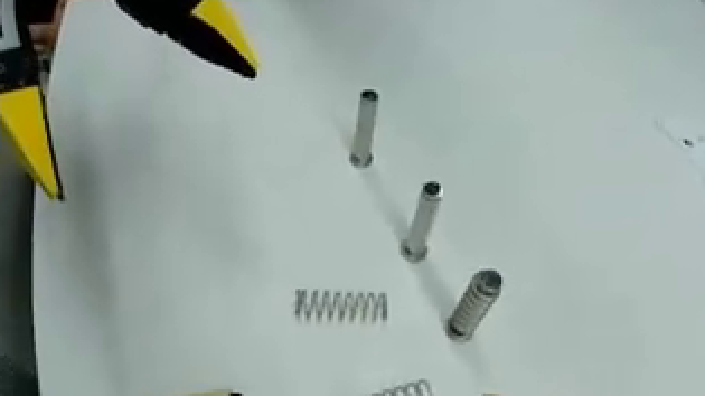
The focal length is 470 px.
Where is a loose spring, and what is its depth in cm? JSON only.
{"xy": [343, 307], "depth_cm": 26.7}
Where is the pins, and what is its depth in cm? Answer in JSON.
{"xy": [424, 222], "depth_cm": 26.8}
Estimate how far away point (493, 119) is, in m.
0.39
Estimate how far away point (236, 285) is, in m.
0.27
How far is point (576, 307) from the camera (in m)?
0.28
